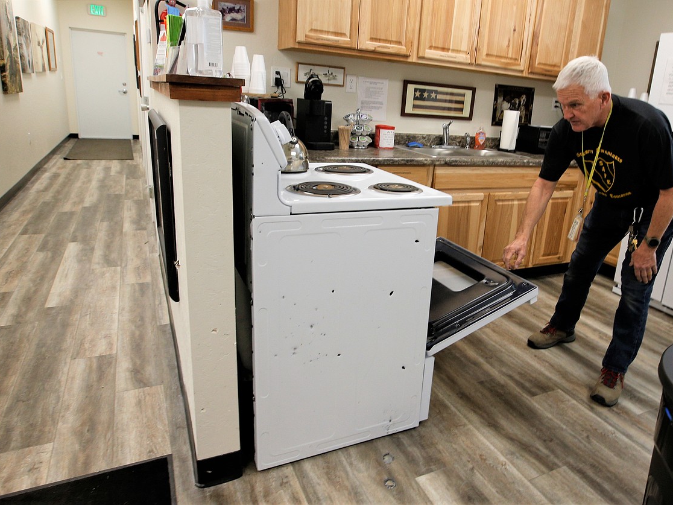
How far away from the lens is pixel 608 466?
1.71 m

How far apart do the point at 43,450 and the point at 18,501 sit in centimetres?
23

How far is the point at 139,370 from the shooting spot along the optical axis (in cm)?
217

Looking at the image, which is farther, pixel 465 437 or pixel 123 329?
pixel 123 329

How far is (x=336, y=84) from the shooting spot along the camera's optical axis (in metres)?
3.28

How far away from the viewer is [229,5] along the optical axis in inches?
113

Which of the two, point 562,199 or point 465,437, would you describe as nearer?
point 465,437

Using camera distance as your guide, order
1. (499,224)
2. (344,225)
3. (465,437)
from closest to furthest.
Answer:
(344,225)
(465,437)
(499,224)

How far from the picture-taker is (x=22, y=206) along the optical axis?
469 cm

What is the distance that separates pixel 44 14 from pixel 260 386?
859 centimetres

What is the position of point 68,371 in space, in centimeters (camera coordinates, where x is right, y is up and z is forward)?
(-118, -53, 212)

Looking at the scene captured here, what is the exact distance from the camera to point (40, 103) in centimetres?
686

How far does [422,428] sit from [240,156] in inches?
48.1

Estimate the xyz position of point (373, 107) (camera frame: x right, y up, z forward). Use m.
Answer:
(0.26, 1.04, 3.44)

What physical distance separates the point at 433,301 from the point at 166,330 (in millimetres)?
1407

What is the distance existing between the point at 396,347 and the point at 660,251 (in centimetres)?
125

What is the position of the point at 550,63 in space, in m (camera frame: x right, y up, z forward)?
(1.55, 1.37, 3.50)

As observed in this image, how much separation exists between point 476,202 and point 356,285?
1820 mm

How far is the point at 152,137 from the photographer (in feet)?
6.55

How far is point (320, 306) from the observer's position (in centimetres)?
153

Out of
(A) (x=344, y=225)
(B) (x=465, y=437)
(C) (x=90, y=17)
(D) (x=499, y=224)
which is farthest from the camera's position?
(C) (x=90, y=17)

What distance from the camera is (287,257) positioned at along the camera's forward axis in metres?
1.44
